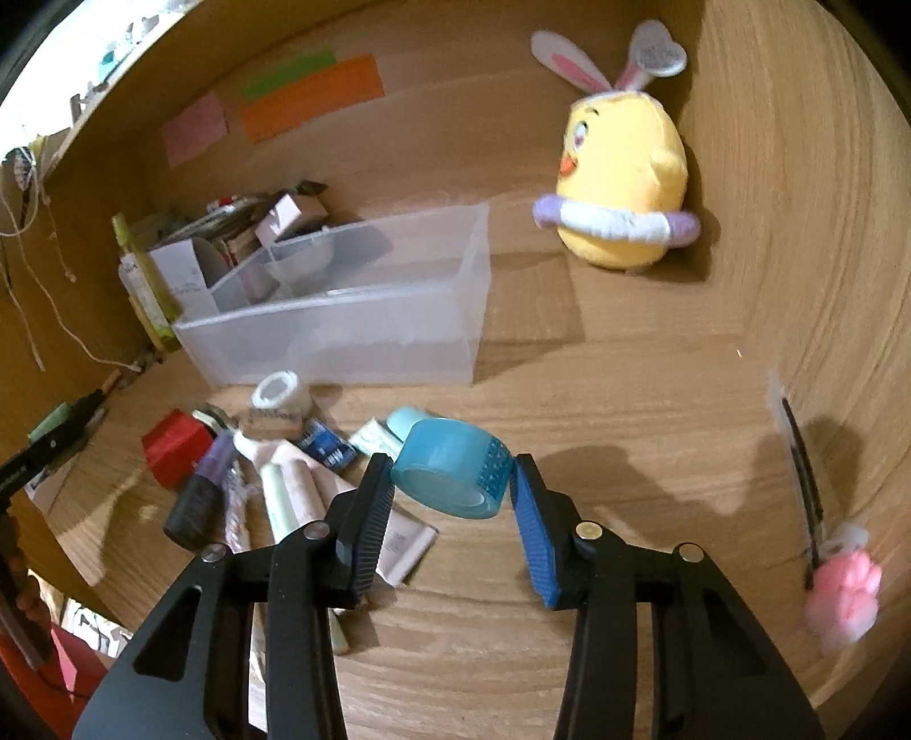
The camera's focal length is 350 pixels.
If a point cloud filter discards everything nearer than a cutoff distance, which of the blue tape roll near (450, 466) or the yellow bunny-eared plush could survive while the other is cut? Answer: the yellow bunny-eared plush
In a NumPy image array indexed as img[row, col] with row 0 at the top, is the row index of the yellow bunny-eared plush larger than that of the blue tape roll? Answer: no
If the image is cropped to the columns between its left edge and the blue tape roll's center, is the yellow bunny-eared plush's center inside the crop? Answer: no
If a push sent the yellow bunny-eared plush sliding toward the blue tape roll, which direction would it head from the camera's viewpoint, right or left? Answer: left
